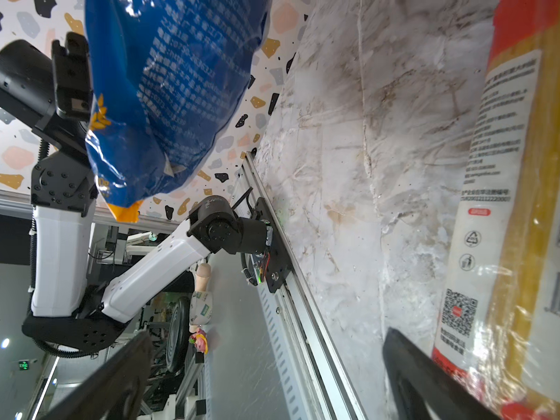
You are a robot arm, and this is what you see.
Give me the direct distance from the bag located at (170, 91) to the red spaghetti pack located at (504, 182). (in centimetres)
around 21.4 centimetres
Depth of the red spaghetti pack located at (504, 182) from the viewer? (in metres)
around 0.154 metres
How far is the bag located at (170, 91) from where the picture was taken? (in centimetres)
around 14.1 centimetres
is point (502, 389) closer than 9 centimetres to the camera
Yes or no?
no
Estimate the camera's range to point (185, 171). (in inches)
around 7.1 inches
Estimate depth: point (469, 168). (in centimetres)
around 17.7 centimetres
